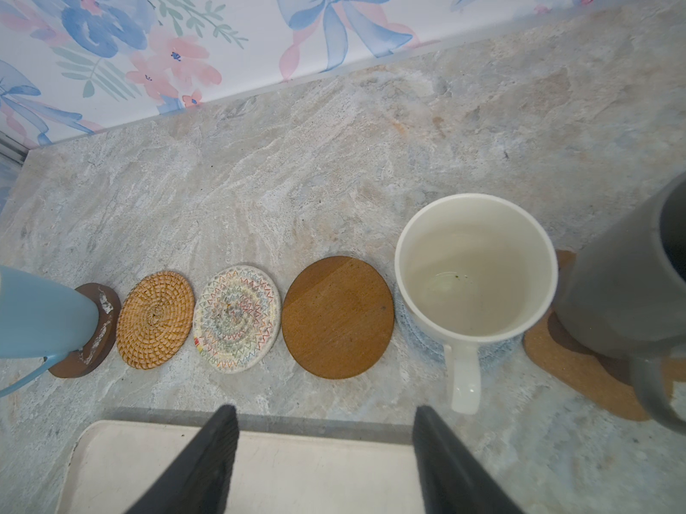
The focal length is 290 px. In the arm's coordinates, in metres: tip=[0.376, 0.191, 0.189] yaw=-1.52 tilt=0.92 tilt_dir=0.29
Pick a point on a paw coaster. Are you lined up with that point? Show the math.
Paw coaster: at (580, 369)
Where the gripper would land, going straight down: (379, 403)
Error right in the picture ≈ 0.150 m
Error up in the picture ≈ 0.022 m
Picture right, in the arm's axes = (cos(yaw), sin(yaw)) = (cos(-1.52), sin(-1.52)) = (0.051, -0.999)
Picture up, in the arm's axes = (-sin(yaw), cos(yaw)) = (0.999, 0.051)
Move = error right * picture right + error up * picture up = 0.150 * (0.051, -0.999) + 0.022 * (0.999, 0.051) = (0.030, -0.149) m
New position = tip + move = (0.376, 0.191) + (0.030, -0.149) = (0.406, 0.042) m
Length of the move = sqrt(0.030^2 + (-0.149)^2) = 0.152 m
Lined up (within 0.02 m)? 0.152 >= 0.02, so no
